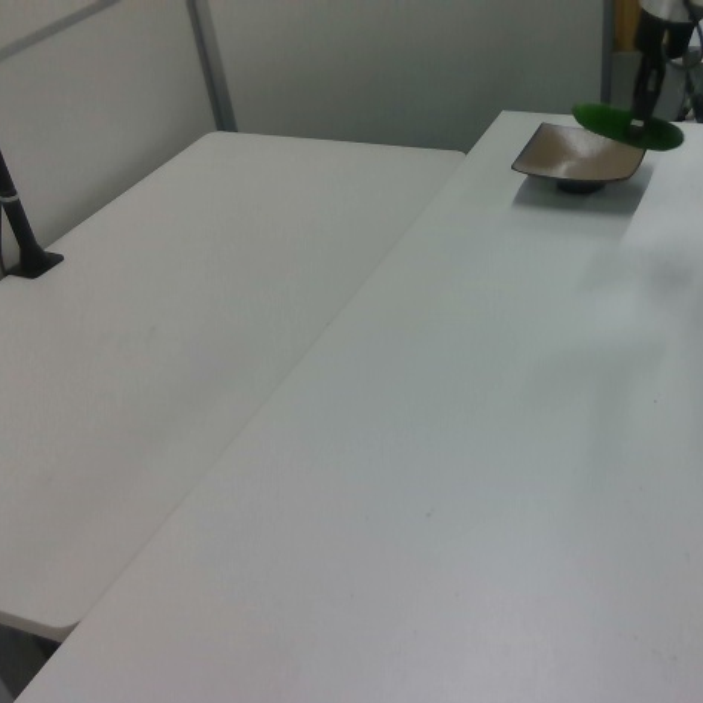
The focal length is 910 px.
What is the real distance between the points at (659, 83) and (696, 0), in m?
0.21
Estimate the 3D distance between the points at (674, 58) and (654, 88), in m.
0.05
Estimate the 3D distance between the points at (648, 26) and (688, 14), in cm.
5.4
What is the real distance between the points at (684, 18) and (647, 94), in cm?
10.4
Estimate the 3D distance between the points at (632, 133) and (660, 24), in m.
0.16
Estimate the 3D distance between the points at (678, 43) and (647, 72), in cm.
5.3
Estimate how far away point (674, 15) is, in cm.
115.3
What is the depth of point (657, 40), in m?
1.19
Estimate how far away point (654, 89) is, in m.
1.20
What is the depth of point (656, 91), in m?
1.21
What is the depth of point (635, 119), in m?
1.27
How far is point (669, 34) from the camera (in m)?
1.18
